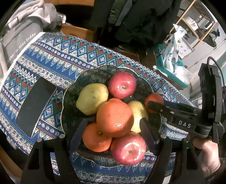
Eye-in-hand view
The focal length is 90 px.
Say how far pixel (126,105) is from pixel (97,138). In meters, please.
0.08 meters
At what distance from the camera does pixel (144,83) appear? In meters, please.
0.23 meters
Determine the distance from pixel (63,35) to pixel (152,75). In meters, please.
0.38 meters
distance camera pixel (126,105)
In meters, please.
0.15 meters
What's the depth to pixel (178,48)? In meters, please.
0.35 meters
Which has the lower depth value, pixel (63,35) or pixel (121,117)?
Pixel (121,117)
Could you estimate how far pixel (97,138) is from the camera? In meters, please.
0.14 meters
Checking: how far is pixel (152,75) from my camera right now? In meters, please.
0.31 meters
